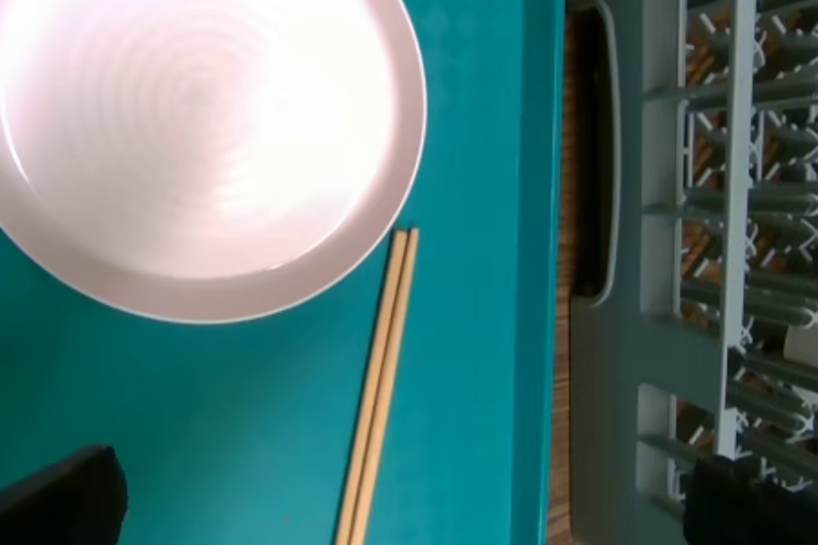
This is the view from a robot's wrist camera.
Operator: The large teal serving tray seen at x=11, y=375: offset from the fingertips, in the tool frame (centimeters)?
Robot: It's 16.7 cm left, 7.8 cm down and 13.2 cm forward in the gripper's frame.
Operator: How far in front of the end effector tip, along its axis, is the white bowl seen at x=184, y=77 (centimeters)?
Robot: It's 18.9 cm.
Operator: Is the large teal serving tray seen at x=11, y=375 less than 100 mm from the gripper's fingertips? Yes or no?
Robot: No
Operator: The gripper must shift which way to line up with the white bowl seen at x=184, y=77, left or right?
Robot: Going by the photo, left.
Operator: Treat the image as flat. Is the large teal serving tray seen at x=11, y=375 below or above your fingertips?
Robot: In the image, the large teal serving tray seen at x=11, y=375 is above the fingertips.
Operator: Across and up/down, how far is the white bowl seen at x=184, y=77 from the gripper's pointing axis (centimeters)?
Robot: To center the white bowl seen at x=184, y=77 on the tool axis, the gripper moves 9.4 cm left and 3.5 cm up.
